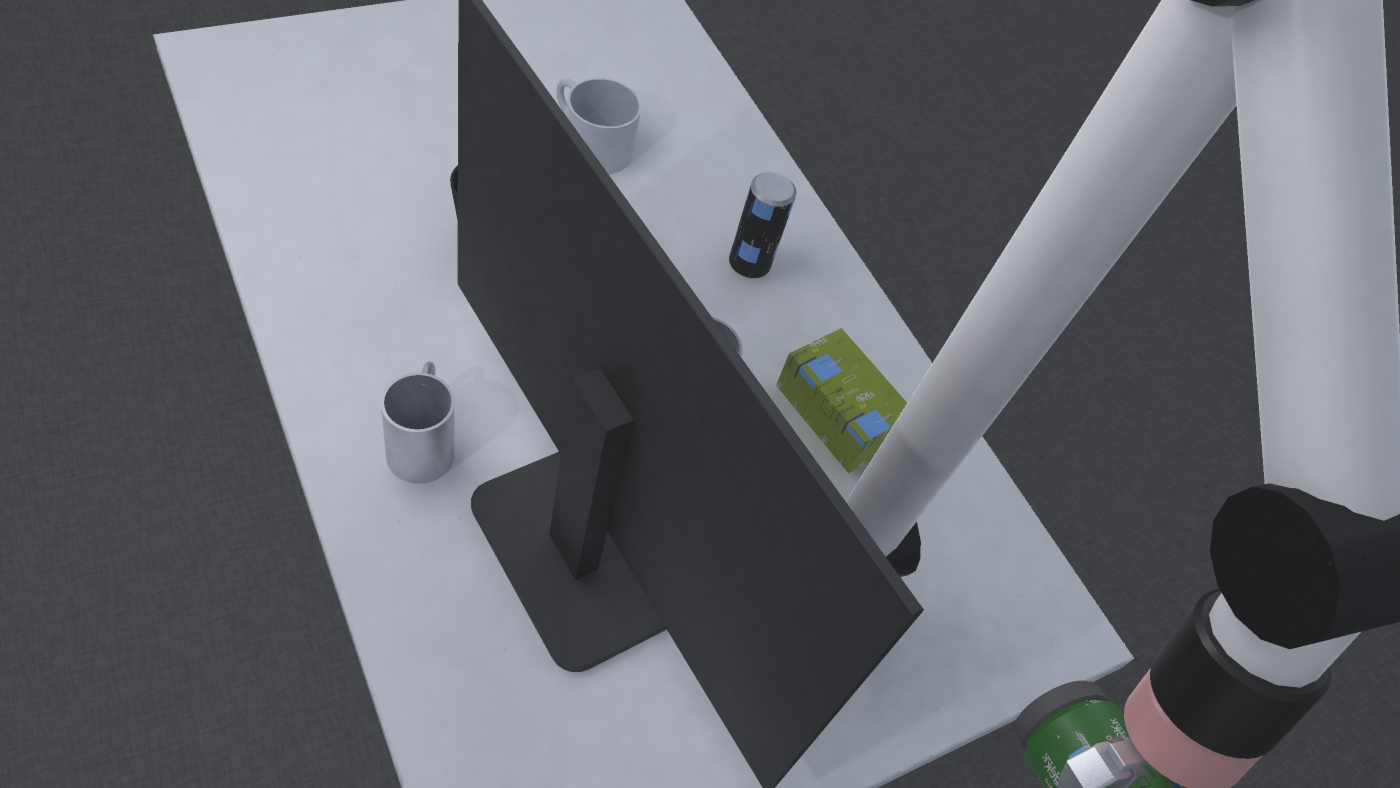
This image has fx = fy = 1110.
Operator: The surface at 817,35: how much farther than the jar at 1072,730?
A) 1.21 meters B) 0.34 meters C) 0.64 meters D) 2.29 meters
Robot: D)
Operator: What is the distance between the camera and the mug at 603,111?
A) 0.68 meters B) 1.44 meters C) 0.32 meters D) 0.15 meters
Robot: B)
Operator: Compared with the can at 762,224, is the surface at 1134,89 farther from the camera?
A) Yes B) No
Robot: B)
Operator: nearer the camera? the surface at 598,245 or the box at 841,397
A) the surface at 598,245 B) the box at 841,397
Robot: A)
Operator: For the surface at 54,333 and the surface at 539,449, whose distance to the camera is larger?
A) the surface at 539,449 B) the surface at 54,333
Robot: B)
